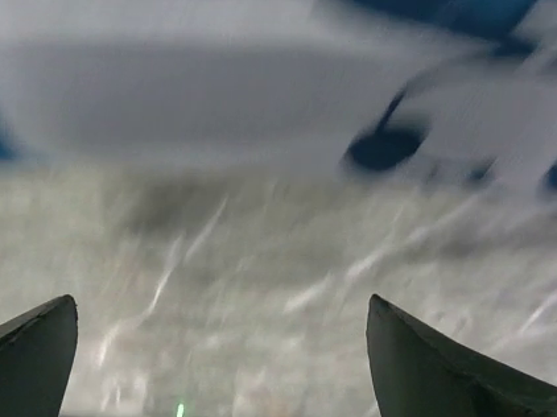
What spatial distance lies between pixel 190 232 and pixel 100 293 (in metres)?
0.053

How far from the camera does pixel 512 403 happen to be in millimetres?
76

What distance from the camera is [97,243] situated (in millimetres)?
160

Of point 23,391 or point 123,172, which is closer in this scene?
point 23,391

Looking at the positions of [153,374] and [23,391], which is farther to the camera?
[153,374]

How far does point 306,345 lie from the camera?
203mm

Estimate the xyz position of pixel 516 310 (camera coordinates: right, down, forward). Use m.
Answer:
(0.080, 0.034, 0.178)

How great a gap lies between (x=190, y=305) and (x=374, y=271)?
0.067 m

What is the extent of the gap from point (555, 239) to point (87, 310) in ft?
0.520

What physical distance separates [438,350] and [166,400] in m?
0.189

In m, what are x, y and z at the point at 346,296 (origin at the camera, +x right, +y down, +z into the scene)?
(0.023, 0.030, 0.176)

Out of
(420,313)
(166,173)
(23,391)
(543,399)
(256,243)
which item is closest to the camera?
(543,399)

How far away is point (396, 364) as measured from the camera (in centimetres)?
12.1

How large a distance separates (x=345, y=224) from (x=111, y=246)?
0.073m

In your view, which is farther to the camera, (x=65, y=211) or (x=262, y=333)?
(x=262, y=333)

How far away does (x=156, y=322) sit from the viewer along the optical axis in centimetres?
19.6

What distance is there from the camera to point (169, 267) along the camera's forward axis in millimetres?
168

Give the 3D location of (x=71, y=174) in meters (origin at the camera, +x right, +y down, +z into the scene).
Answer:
(-0.056, -0.009, 0.138)

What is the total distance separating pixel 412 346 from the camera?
0.366ft

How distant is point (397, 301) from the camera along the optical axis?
0.177m

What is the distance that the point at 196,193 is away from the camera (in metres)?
0.142

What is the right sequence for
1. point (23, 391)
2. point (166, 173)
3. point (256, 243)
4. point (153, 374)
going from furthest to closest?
point (153, 374) → point (256, 243) → point (166, 173) → point (23, 391)

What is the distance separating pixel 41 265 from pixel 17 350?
0.235ft
